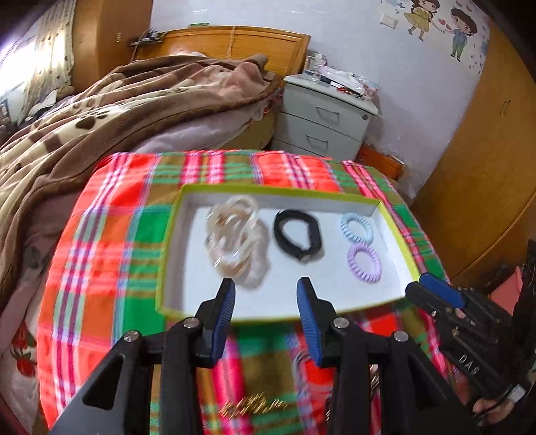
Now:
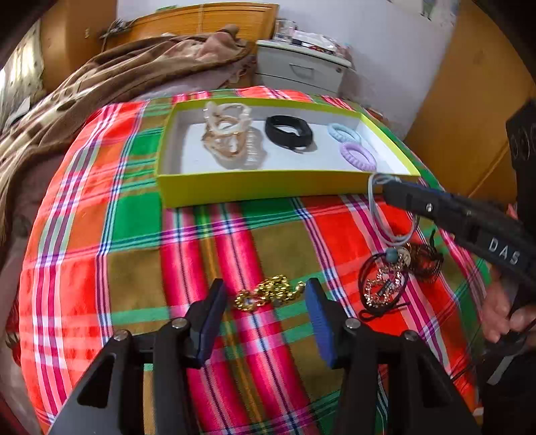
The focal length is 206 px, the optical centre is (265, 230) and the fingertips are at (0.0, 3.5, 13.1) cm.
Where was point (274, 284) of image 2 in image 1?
[255, 400]
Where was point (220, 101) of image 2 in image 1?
[229, 187]
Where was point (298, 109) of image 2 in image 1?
[313, 199]
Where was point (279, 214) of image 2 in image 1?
[270, 343]
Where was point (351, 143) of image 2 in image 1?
[361, 245]
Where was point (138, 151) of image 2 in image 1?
[144, 236]
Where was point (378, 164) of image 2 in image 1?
[383, 271]
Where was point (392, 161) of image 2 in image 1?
[399, 263]
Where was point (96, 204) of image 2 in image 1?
[104, 295]
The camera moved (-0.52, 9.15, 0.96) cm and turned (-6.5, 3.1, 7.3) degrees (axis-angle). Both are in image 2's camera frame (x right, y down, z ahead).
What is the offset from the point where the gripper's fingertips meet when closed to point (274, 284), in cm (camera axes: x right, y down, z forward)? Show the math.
Same point in image 1: (255, 400)
Lens distortion: too large to triangulate
Depth: about 13.2 cm
Right of the camera = (x - centre x) * depth / focal length = (274 - 265) * 13.2 / 206 = 0.6 cm
Down from the camera = (y - centre y) * depth / focal length = (284 - 230) * 13.2 / 206 = 3.5 cm
Offset = (right, down, depth) - fingertips = (0.6, 3.5, 13.2) - (0.0, 3.5, 13.1) = (0.6, 0.0, 0.1) cm
Between the fingers? yes
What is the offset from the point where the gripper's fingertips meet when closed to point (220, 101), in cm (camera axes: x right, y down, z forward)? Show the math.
Same point in image 1: (229, 187)
Lens distortion: too large to triangulate
Depth: about 21.6 cm
Right of the camera: about -5.6 cm
Down from the camera: about -16.1 cm
Offset = (right, down, depth) - fingertips = (-5.6, -16.1, 21.6) - (0.0, 3.5, 13.1) = (-5.6, -19.6, 8.5) cm
Between the fingers? no
